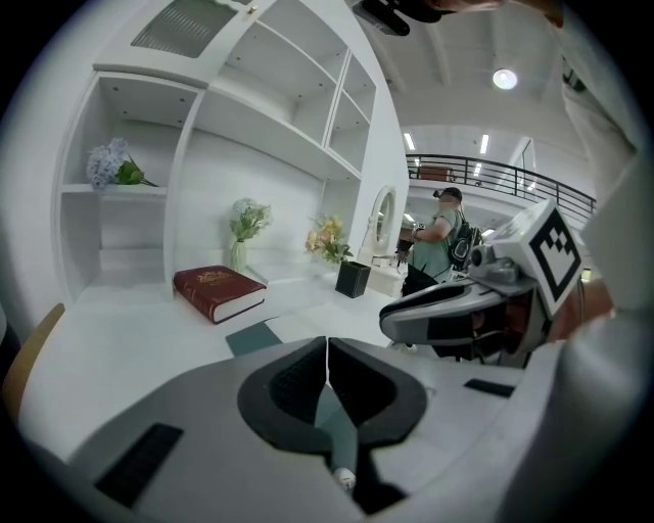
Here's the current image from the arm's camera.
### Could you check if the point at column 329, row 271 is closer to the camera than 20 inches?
no

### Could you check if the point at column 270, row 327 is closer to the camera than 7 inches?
no

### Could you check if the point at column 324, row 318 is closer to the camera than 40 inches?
yes

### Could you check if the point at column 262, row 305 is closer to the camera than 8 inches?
no

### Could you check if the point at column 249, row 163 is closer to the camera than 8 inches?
no

